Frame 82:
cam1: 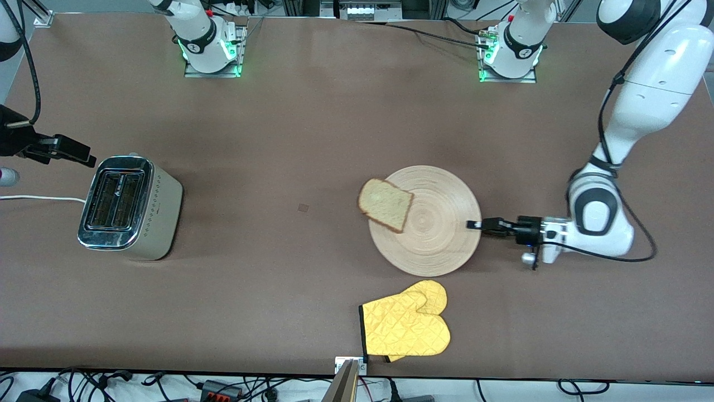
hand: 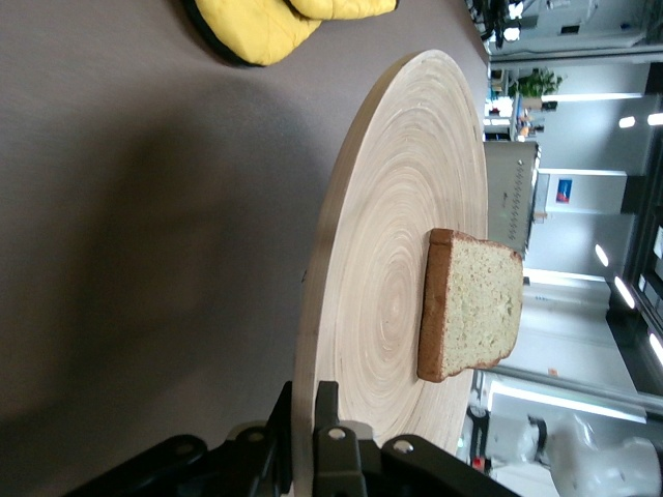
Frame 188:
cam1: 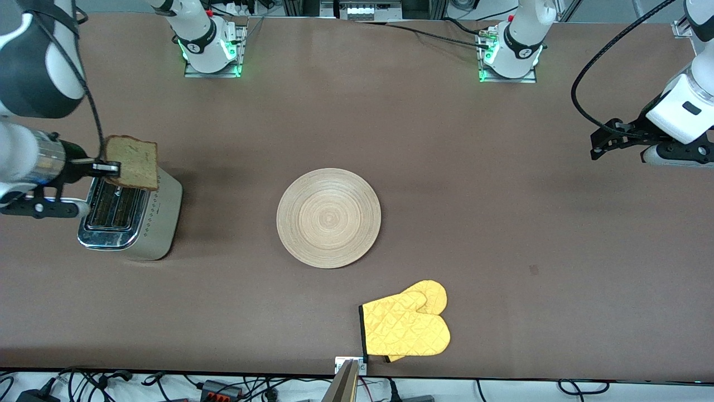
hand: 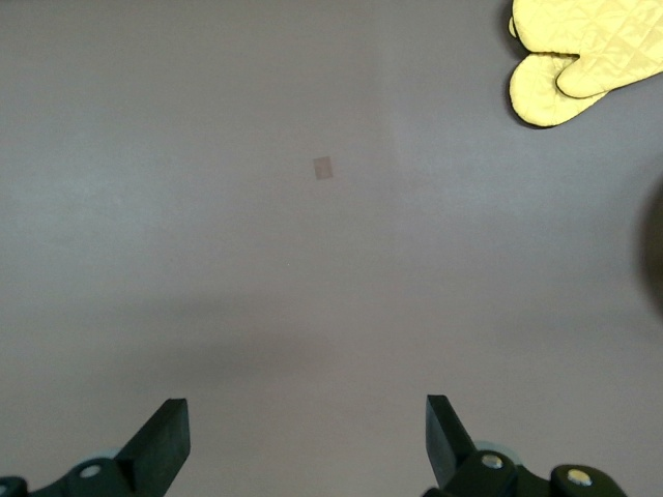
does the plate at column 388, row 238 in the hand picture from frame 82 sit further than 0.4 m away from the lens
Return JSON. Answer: {"result": false}
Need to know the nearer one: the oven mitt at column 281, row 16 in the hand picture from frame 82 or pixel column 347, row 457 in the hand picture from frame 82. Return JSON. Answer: {"result": "pixel column 347, row 457 in the hand picture from frame 82"}
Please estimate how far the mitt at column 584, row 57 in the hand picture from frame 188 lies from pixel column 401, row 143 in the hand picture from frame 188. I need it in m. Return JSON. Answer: {"result_m": 0.256}
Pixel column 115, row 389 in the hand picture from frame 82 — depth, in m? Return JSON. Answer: {"result_m": 0.174}
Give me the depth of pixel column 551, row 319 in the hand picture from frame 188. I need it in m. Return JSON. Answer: {"result_m": 0.562}
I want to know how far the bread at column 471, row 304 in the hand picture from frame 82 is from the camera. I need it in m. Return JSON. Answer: {"result_m": 0.311}
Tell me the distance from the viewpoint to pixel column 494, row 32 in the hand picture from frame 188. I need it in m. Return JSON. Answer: {"result_m": 0.541}
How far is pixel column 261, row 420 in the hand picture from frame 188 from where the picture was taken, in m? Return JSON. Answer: {"result_m": 0.583}
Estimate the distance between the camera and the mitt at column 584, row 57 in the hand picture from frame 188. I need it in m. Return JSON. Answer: {"result_m": 0.515}
